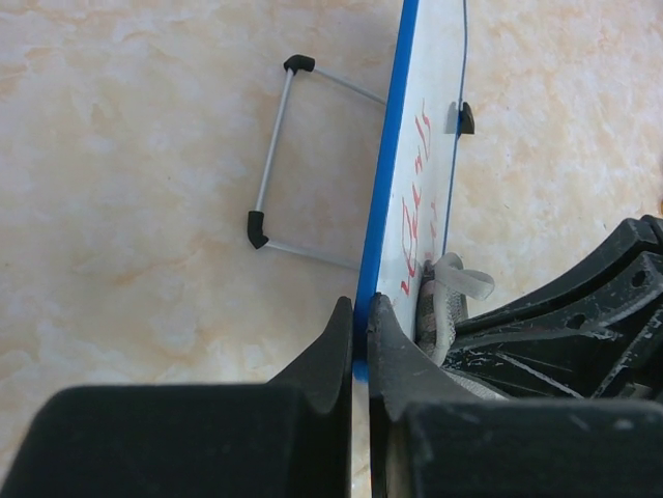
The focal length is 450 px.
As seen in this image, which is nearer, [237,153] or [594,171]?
[237,153]

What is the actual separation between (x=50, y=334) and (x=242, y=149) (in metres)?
0.16

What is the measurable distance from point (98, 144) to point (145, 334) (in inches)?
4.72

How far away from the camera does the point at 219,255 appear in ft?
0.99

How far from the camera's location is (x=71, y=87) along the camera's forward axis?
284mm

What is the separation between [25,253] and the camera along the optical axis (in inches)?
10.14

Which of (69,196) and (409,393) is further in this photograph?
(69,196)

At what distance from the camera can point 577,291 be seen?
8.39 inches

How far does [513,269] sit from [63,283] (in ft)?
1.17

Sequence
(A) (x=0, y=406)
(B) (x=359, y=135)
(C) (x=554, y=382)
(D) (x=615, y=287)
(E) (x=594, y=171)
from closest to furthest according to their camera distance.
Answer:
1. (D) (x=615, y=287)
2. (C) (x=554, y=382)
3. (A) (x=0, y=406)
4. (B) (x=359, y=135)
5. (E) (x=594, y=171)

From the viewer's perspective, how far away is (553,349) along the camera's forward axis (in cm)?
21.7

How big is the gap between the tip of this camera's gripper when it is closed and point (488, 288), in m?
0.10

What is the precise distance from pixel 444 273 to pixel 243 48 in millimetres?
231

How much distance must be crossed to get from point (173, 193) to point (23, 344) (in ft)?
0.39

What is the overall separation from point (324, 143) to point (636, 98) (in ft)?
1.63

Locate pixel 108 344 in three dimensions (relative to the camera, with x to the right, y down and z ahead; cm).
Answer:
(-12.8, 5.5, 26.5)

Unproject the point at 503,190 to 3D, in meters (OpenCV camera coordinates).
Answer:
(0.171, -0.058, 0.430)

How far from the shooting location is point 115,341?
26.7 centimetres

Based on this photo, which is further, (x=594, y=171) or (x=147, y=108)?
(x=594, y=171)

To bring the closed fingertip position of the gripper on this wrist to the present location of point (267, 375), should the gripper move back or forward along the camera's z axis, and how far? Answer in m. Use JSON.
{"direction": "forward", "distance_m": 0.151}

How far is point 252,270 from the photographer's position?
1.013 ft

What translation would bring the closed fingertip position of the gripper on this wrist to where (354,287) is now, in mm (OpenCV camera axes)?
(7, 10, 191)

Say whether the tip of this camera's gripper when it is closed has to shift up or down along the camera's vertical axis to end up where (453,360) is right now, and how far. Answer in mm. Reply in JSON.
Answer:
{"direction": "down", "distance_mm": 42}

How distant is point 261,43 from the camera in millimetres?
346

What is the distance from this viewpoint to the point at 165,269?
286mm

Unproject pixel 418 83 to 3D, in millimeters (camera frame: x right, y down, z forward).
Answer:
(37, -70, 187)

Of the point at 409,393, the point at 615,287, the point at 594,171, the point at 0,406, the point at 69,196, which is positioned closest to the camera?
the point at 409,393
